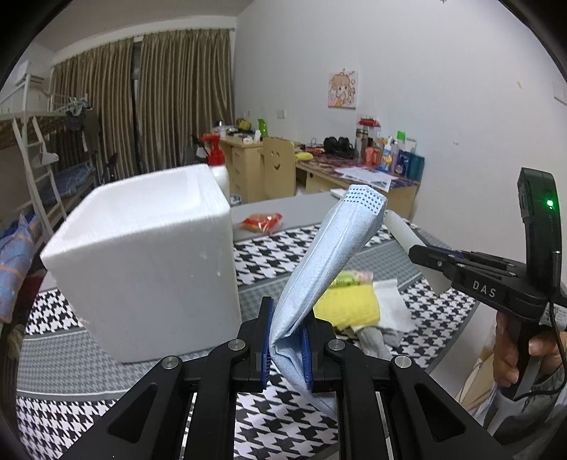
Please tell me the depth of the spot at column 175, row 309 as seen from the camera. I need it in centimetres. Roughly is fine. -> 17 cm
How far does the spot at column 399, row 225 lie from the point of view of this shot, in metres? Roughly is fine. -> 0.21 m
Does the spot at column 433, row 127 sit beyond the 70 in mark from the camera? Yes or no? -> no
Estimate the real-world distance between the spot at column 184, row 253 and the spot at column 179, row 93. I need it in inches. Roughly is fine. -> 150 in
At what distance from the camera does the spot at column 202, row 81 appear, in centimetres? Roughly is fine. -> 263 cm
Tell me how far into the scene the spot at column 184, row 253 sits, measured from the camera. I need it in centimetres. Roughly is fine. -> 15 cm
